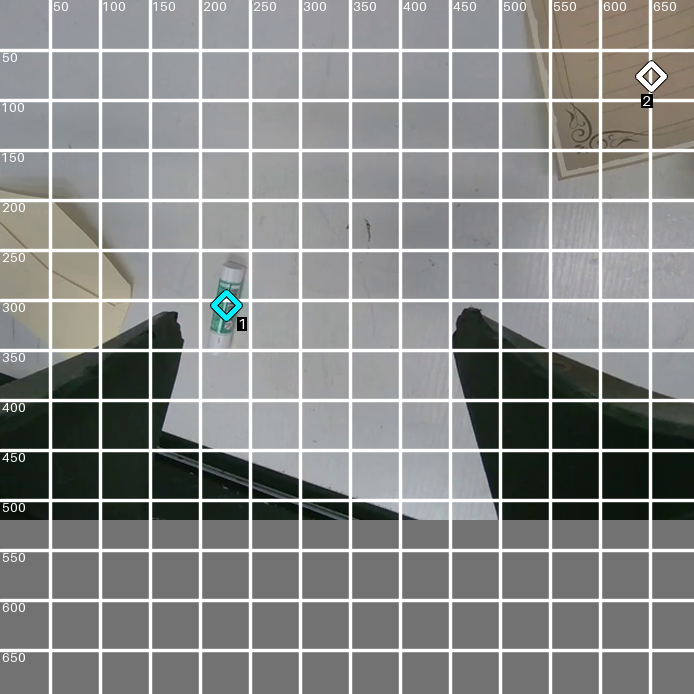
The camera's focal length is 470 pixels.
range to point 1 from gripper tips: 26.9 centimetres.
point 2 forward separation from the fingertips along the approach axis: 18.2 centimetres.
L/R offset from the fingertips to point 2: Right 19.9 centimetres.
